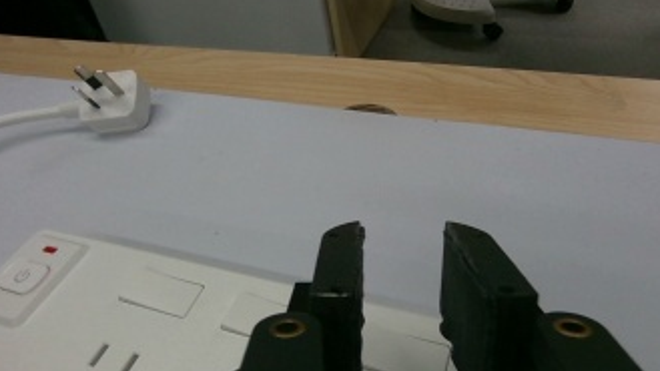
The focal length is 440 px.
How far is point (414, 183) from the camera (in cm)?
21.3
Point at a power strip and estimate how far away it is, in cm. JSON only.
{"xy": [97, 315], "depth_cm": 15.1}
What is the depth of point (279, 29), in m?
1.34
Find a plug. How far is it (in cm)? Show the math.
Position in the image: (115, 113)
Edges: (111, 73), (111, 131)
Apparent span = 131 - 73 = 58 px
Physical span ≈ 3.6 cm
Distance = focal length × physical span / apparent span = 440 × 3.6 / 58 = 27.3 cm
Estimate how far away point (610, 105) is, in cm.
27.0
